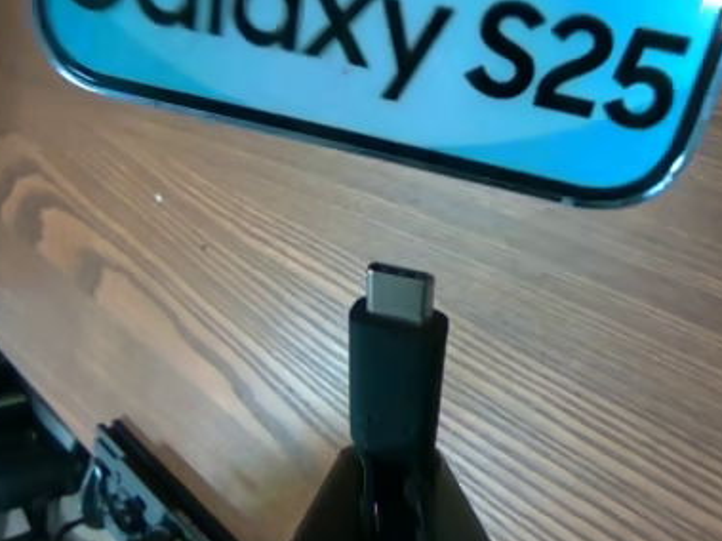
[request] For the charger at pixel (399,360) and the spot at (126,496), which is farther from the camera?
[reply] the spot at (126,496)
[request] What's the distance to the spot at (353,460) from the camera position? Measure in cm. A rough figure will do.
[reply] around 9 centimetres
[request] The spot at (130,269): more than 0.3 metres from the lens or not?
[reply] yes
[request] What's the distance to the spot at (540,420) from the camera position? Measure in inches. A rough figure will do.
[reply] around 11 inches
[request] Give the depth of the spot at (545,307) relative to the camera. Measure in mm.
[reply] around 283 millimetres
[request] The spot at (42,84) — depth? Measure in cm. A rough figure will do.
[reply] around 61 centimetres
